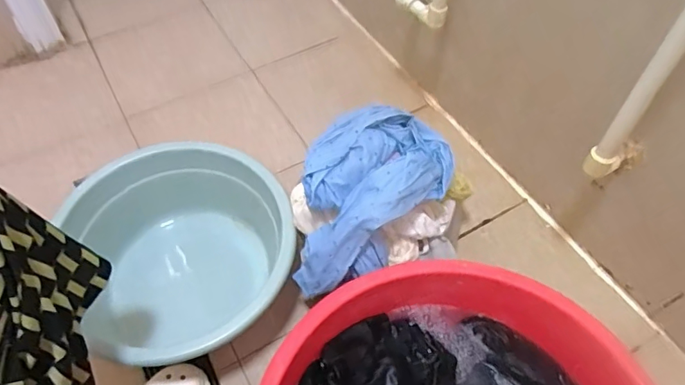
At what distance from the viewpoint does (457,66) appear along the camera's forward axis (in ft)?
3.555

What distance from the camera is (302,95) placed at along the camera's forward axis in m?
1.258

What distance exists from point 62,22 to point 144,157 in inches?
32.54

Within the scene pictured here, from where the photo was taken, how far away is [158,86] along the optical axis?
4.641 feet

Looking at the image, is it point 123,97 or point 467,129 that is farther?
point 123,97

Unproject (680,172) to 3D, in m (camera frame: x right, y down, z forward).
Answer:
(0.478, -0.028, 0.715)

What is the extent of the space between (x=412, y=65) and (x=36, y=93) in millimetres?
927

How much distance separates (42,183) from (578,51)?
107.3 centimetres

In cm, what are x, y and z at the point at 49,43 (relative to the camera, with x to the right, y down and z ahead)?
(-75.4, -38.2, 126.5)

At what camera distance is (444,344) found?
722mm

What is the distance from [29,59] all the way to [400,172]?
109.2 centimetres

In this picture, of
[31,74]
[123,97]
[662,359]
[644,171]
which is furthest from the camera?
[123,97]

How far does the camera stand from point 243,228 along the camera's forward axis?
3.166 feet

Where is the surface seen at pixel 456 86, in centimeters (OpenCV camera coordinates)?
(25.2, -23.5, 111.1)

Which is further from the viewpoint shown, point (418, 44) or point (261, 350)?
point (418, 44)

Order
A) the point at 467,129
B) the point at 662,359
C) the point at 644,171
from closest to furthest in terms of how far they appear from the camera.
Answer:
the point at 644,171 < the point at 662,359 < the point at 467,129

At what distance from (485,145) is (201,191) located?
61.3 centimetres

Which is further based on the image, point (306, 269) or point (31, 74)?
point (31, 74)

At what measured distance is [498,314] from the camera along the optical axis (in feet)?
2.394

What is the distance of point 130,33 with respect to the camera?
1.344 m

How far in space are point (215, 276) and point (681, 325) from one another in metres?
0.826

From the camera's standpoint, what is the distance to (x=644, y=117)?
28.56 inches

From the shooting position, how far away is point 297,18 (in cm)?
149.2
